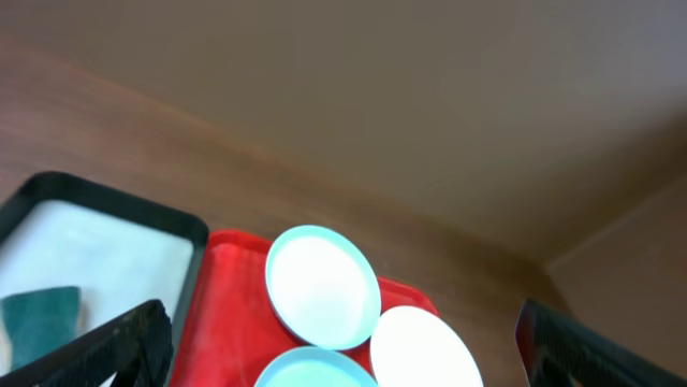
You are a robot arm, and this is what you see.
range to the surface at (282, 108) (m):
0.64
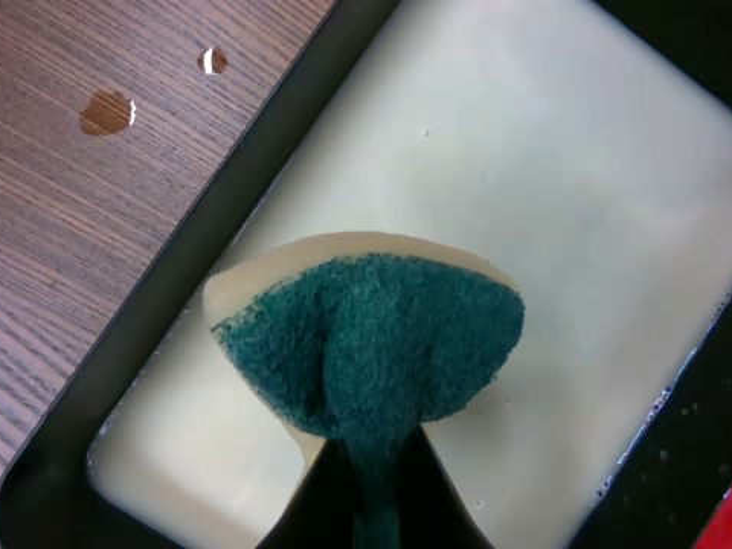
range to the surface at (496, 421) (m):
0.19
